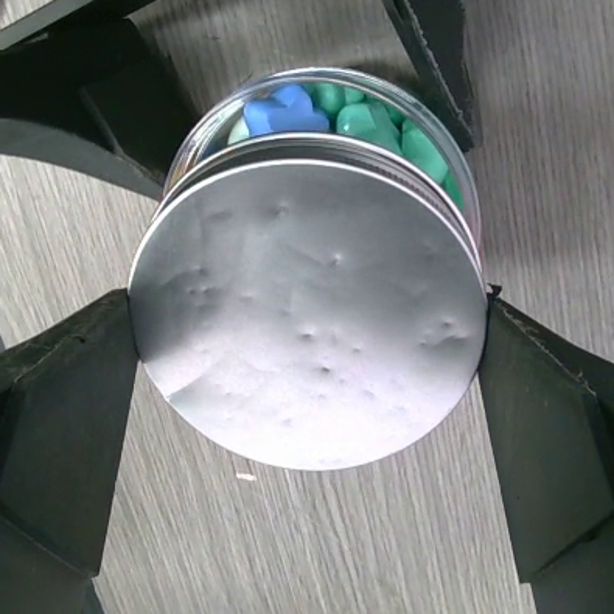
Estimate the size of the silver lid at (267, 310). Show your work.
Actual span ≈ 7.9 cm
Edges: (130, 307), (485, 316)
Span in pixels = sqrt((485 - 130)^2 + (316 - 307)^2) = 355 px
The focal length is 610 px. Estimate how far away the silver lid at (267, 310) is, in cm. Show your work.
Depth = focal length * actual span / span in pixels = 610 * 7.9 / 355 = 13.6 cm
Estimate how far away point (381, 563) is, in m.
0.259
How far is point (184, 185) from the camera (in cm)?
13.1
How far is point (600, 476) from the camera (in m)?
0.084
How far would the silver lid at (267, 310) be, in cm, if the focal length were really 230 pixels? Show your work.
Depth = focal length * actual span / span in pixels = 230 * 7.9 / 355 = 5.1 cm
